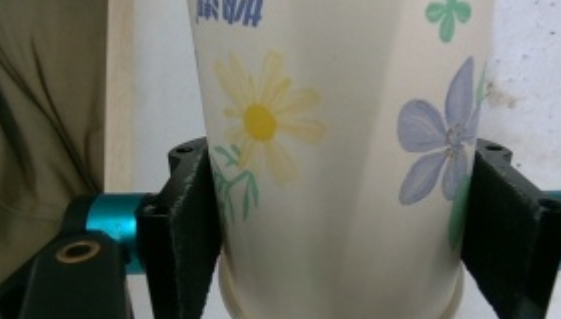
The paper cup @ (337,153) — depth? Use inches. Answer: Roughly 3.0 in from the viewpoint.
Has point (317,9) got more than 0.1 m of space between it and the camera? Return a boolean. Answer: False
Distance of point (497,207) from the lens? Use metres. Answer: Somewhere near 0.086 m.
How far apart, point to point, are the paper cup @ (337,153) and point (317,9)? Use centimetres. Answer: Approximately 2.4 cm.
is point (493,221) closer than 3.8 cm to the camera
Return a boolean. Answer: False
